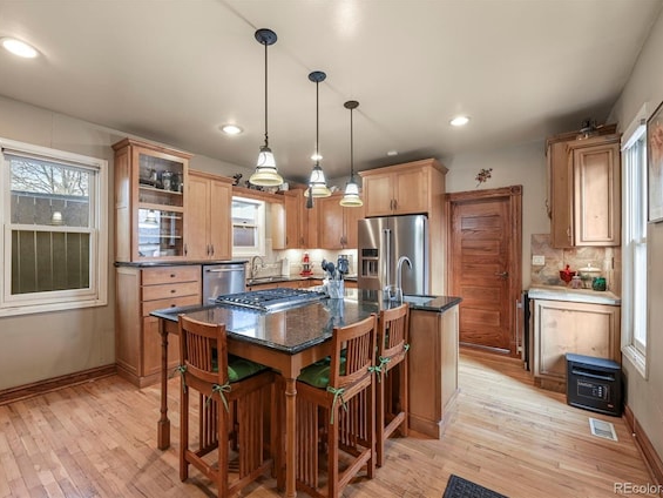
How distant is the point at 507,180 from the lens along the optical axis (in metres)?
4.15

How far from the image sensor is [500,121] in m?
3.37

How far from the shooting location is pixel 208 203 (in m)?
4.00

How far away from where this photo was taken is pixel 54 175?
3.03 meters

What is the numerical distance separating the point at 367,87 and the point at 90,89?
7.34 ft

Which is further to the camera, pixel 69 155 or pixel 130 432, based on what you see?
pixel 69 155

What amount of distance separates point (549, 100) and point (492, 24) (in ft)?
4.45

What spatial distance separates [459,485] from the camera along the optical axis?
6.13 ft

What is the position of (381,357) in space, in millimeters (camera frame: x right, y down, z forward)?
(299, 653, 1989)

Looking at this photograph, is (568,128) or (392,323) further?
(568,128)

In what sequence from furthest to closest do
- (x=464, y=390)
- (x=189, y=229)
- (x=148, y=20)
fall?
(x=189, y=229), (x=464, y=390), (x=148, y=20)

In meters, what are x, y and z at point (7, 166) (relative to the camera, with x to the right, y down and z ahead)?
(-2.86, -0.73, 2.73)

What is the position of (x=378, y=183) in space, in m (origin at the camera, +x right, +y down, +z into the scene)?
(0.62, -0.88, 4.44)

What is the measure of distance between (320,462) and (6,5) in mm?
3158

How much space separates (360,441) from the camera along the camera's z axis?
207 centimetres

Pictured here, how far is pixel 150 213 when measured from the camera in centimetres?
347

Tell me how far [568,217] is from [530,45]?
173cm

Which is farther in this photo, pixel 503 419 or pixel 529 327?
pixel 529 327

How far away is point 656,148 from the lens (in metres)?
1.97

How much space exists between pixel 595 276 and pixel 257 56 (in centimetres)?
378

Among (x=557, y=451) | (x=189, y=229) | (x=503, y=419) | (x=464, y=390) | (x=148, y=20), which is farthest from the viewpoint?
(x=189, y=229)

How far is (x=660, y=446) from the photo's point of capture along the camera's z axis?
1.96 metres

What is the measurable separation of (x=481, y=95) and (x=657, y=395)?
2367mm
